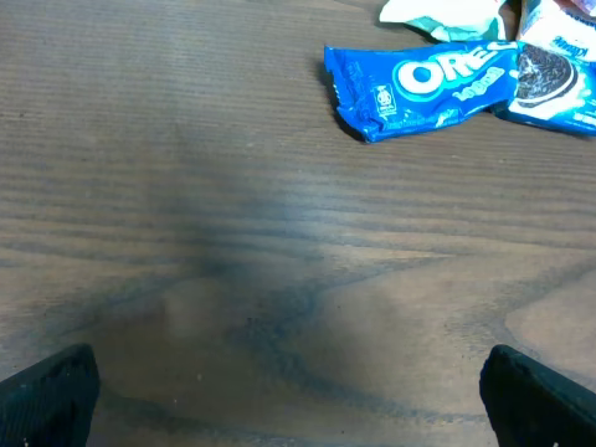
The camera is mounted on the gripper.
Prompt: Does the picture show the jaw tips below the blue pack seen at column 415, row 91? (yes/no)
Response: Yes

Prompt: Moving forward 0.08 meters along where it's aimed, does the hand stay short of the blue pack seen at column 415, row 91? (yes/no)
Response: Yes

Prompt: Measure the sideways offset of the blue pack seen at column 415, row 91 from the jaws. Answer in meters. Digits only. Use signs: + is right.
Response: +0.070

